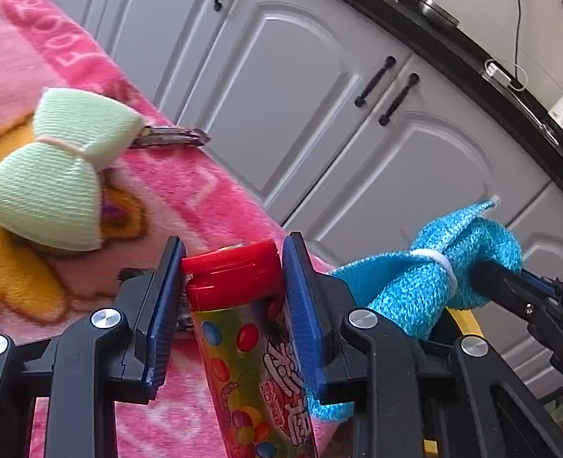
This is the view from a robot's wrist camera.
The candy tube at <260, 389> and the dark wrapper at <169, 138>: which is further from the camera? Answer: the dark wrapper
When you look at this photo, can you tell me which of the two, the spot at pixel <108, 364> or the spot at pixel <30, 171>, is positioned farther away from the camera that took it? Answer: the spot at pixel <30, 171>
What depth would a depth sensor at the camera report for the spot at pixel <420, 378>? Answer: 7.5 cm
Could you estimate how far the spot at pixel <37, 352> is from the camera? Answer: 7.1 cm
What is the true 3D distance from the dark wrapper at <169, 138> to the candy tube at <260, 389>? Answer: 26.8 cm
